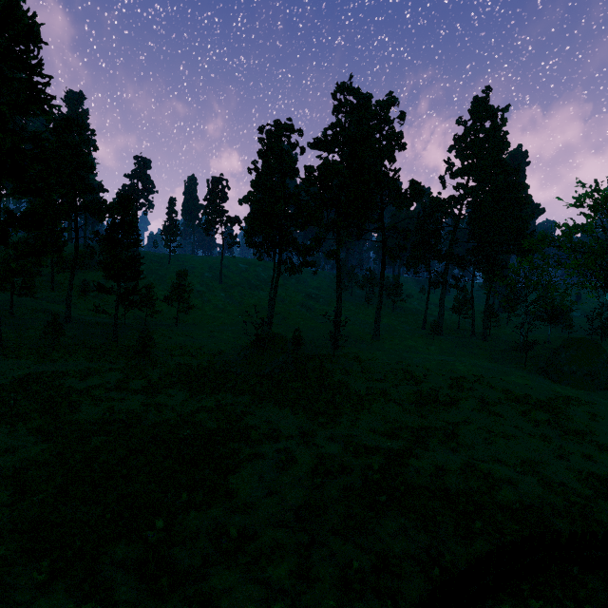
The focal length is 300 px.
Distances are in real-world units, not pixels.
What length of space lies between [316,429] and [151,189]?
73.5 metres

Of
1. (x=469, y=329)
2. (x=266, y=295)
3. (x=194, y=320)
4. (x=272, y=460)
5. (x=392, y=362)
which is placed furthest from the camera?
(x=266, y=295)

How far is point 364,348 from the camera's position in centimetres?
4459

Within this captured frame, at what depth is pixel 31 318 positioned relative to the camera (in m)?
36.4

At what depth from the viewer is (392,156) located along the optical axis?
146 ft

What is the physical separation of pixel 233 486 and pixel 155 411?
942cm

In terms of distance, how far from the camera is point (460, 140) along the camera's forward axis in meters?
56.0

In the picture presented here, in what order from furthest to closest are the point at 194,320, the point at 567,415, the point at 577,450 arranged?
the point at 194,320 → the point at 567,415 → the point at 577,450

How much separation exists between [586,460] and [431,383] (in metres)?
12.8

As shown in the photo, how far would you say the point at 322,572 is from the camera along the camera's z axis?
803 centimetres

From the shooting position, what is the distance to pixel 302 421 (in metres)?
20.4

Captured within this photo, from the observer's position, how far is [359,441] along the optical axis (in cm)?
1739

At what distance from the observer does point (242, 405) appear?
22406mm

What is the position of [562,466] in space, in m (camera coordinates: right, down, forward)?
(14.72, 9.26, 17.28)

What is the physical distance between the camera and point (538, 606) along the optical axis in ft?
26.8

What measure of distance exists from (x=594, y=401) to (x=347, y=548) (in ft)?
108

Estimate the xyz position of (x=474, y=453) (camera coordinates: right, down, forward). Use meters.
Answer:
(9.94, 8.72, 17.72)

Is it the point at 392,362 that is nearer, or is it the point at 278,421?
the point at 278,421

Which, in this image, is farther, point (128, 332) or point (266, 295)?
point (266, 295)

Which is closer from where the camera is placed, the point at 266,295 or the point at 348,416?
the point at 348,416

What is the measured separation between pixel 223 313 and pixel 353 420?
4265 centimetres

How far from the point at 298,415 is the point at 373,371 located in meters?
14.0

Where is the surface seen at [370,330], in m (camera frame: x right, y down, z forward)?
(11.99, 4.68, 54.44)
